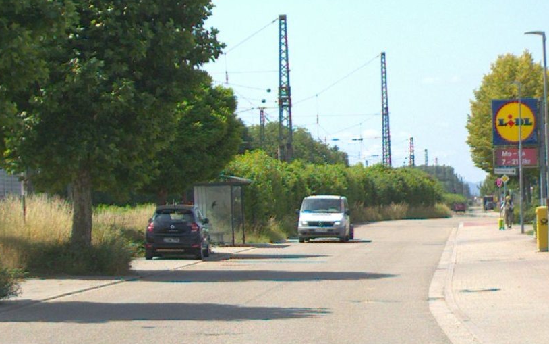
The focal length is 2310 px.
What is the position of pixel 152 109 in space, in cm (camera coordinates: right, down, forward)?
(-280, -142, 5338)

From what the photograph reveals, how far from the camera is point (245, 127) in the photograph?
70.9 metres

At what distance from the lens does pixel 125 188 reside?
187 ft

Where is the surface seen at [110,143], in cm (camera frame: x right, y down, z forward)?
(-371, -64, 5244)

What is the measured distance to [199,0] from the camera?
179ft

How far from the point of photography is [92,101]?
5284cm

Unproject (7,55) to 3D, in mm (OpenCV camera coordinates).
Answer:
(-4119, -1778, 35805)

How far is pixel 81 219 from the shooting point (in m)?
61.2

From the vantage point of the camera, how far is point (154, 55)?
176 feet

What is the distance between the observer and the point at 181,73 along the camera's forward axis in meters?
54.4

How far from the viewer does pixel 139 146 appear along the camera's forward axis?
177 feet

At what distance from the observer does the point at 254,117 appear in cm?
7162
